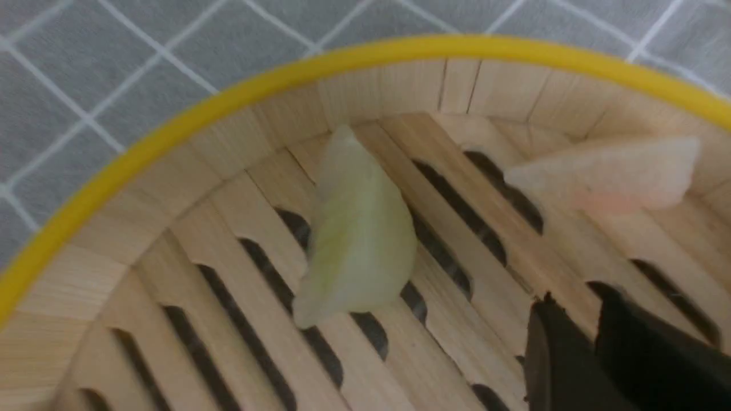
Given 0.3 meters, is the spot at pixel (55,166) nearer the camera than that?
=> Yes.
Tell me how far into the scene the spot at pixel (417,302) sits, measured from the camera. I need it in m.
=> About 0.172 meters.
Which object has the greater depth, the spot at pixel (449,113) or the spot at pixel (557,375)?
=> The spot at pixel (449,113).
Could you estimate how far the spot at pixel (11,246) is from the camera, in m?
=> About 0.202 meters.
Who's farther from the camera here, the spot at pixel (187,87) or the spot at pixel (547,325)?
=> The spot at pixel (187,87).
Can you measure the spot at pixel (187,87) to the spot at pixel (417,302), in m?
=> About 0.139 meters.
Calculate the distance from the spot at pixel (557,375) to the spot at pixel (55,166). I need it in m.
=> About 0.213 meters.
